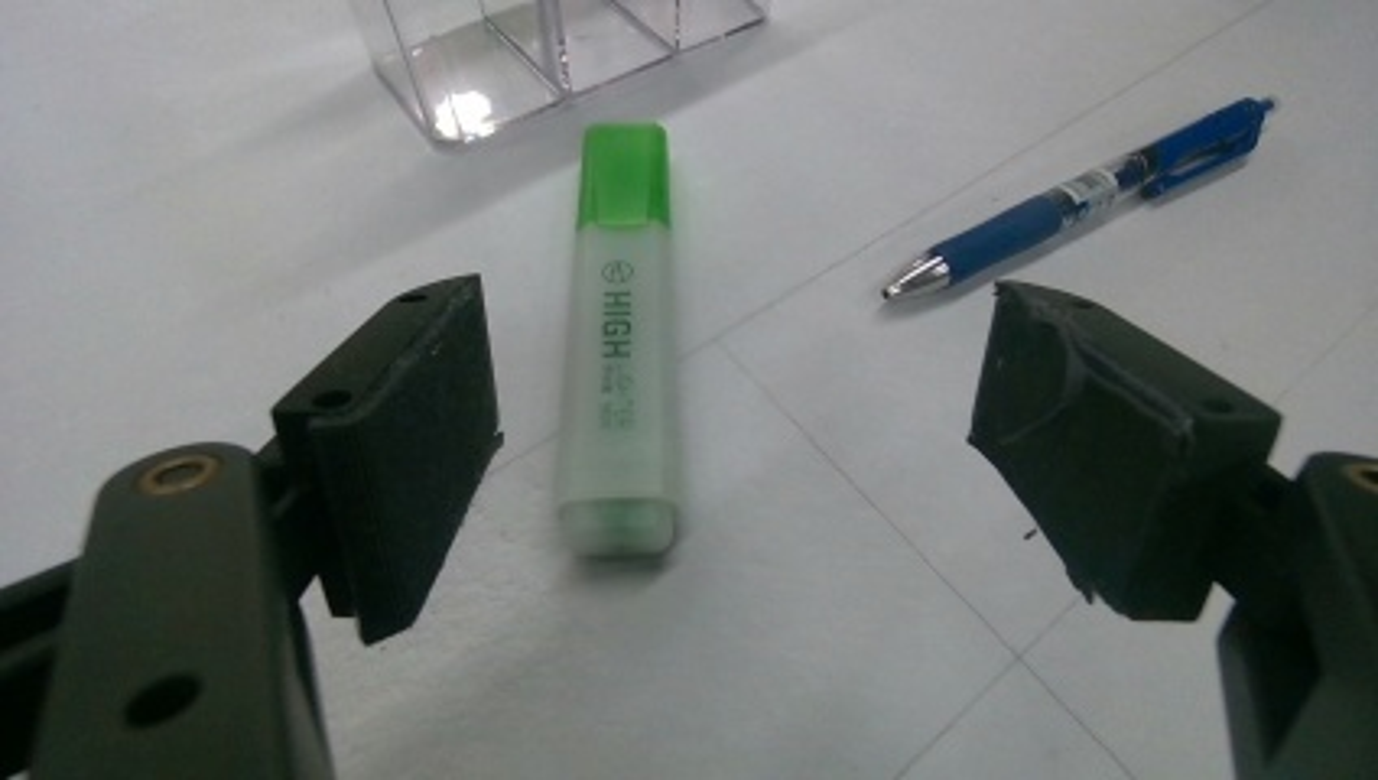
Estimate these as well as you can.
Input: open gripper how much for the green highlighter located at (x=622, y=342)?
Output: I'd estimate 2.3cm.
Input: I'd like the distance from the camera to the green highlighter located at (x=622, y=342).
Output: 15.3cm.
